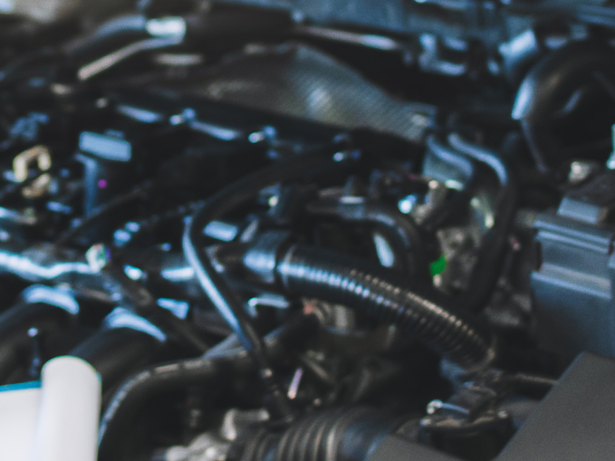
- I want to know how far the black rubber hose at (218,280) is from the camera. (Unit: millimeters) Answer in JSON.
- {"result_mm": 1160}
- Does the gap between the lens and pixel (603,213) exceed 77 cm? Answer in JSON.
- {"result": true}
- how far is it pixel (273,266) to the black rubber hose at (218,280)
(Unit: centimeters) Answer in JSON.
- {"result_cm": 4.1}
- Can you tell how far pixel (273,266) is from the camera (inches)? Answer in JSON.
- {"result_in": 45.1}
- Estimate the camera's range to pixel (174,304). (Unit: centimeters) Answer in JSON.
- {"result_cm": 125.2}
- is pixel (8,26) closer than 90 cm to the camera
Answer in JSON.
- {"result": false}
